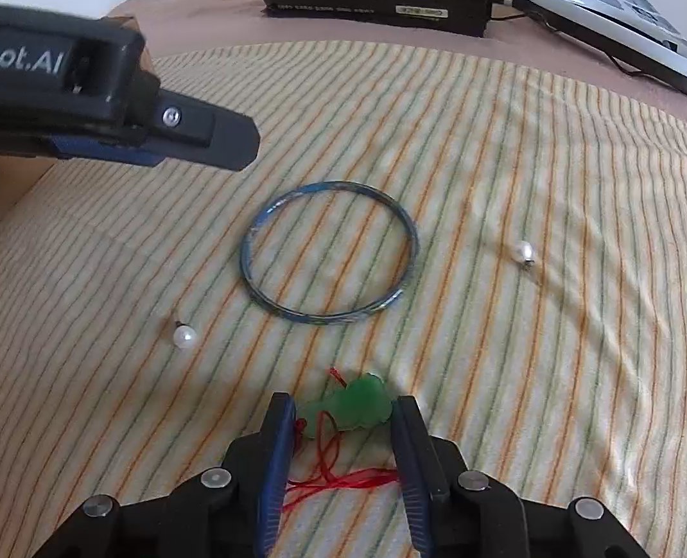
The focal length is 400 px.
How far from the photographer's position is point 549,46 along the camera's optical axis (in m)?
0.284

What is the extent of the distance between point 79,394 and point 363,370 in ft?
0.372

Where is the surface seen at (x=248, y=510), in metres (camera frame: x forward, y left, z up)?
(0.065, 0.018, -0.044)

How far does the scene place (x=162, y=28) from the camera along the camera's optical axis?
38.7cm

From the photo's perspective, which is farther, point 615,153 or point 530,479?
point 615,153

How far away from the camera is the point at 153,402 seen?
0.413 ft

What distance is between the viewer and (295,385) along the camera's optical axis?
127 millimetres

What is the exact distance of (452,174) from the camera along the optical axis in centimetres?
17.5

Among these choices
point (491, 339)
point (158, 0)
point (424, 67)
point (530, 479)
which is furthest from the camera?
point (158, 0)

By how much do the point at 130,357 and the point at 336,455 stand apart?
0.288 ft

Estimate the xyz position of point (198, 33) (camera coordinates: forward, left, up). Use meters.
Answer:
(0.348, 0.156, 0.270)

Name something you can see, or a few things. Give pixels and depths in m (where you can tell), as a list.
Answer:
- tangled red cord (339,483)
- thin blue bangle (329,252)
- green pendant (354,406): 0.118 m
- striped towel (592,369): 0.119 m

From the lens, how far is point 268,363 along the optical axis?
5.18 inches

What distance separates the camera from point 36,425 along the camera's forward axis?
0.120 m

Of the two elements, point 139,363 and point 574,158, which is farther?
point 574,158

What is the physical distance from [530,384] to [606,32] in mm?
345

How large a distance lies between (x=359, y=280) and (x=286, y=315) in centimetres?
3.0

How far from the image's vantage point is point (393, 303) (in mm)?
141
